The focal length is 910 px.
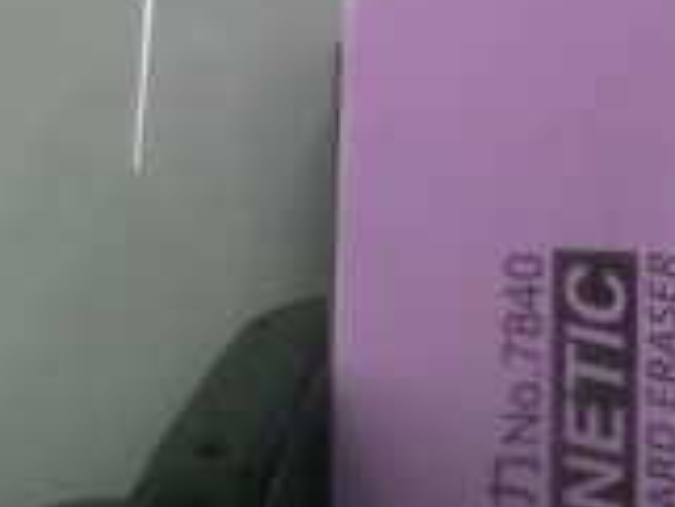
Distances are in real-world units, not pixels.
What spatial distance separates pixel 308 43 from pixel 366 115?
0.135ft

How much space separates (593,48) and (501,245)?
2.1 cm

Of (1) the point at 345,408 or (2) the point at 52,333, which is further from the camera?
(2) the point at 52,333

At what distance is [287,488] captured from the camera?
0.070 metres

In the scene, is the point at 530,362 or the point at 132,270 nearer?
the point at 530,362

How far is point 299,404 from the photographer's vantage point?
0.077 m

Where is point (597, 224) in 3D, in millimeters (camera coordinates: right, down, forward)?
(23, -3, 79)

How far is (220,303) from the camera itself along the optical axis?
108 mm

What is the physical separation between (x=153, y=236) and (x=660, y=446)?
0.062m

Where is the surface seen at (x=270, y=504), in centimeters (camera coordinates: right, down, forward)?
(-0.5, 1.9, 6.7)

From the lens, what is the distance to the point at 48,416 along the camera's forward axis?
0.339 feet

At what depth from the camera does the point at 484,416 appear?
0.076 meters

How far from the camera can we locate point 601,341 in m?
0.077

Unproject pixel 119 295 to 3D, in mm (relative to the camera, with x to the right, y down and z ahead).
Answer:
(-24, 5, 107)

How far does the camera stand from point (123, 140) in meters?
0.111

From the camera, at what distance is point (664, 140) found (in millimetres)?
80

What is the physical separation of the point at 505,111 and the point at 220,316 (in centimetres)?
4.3

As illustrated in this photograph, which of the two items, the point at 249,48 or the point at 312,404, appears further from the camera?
the point at 249,48

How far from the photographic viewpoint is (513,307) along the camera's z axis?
7.8 centimetres

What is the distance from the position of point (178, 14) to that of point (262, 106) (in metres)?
0.015
